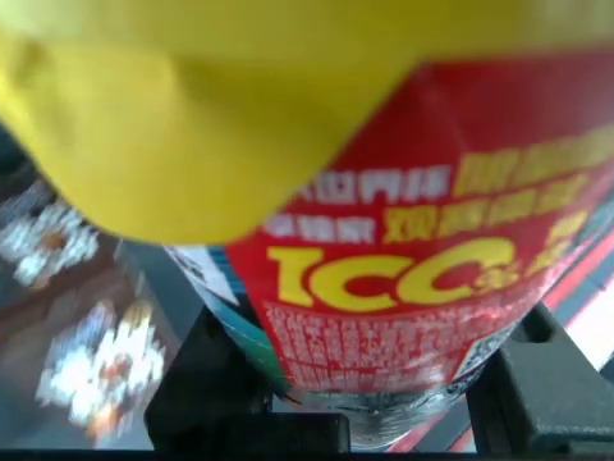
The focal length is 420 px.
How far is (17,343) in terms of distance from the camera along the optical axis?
0.232 m

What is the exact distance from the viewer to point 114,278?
0.858 ft

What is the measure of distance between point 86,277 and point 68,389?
0.074 meters

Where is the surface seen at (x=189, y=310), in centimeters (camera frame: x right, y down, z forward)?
(-11.4, 7.9, 42.2)

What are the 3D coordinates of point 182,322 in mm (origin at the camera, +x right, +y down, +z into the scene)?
(-119, 89, 414)

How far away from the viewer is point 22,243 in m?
0.381

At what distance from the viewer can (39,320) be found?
24.2 centimetres

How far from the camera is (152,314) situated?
0.920 feet

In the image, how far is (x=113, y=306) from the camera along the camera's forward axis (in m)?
0.254

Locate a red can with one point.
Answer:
(431, 275)

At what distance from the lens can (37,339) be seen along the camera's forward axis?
0.769 feet

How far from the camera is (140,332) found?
11.12 inches
